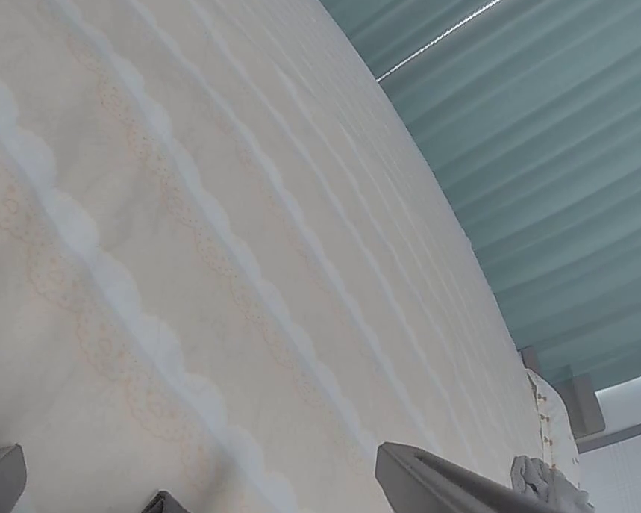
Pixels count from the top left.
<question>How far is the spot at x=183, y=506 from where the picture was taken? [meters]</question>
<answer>0.11 m.</answer>
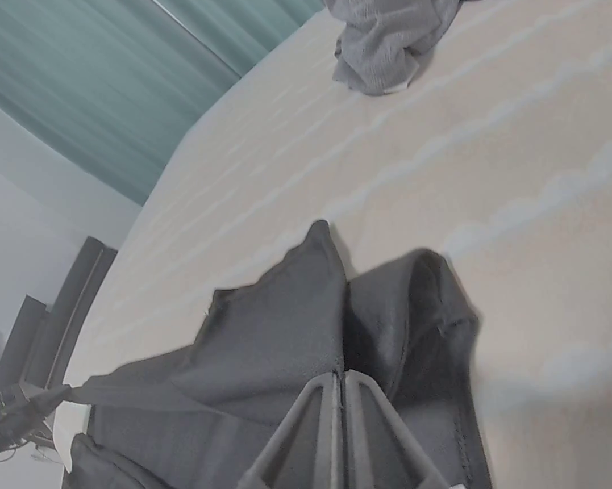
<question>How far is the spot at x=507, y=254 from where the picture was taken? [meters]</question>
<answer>0.12 m.</answer>
